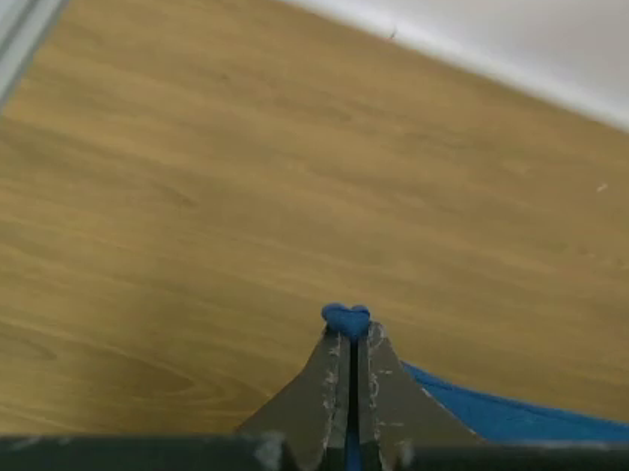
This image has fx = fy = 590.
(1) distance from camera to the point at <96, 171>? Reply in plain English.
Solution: The point at <96, 171> lies at roughly 19.3in from the camera.
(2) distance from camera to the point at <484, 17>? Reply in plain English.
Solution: The point at <484, 17> lies at roughly 23.9in from the camera.
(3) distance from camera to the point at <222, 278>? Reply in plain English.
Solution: The point at <222, 278> lies at roughly 18.5in from the camera.
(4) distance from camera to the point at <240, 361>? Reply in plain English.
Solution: The point at <240, 361> lies at roughly 17.5in from the camera.
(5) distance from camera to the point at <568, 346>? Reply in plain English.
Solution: The point at <568, 346> lies at roughly 20.2in from the camera.
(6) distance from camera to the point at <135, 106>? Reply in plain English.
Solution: The point at <135, 106> lies at roughly 20.6in from the camera.
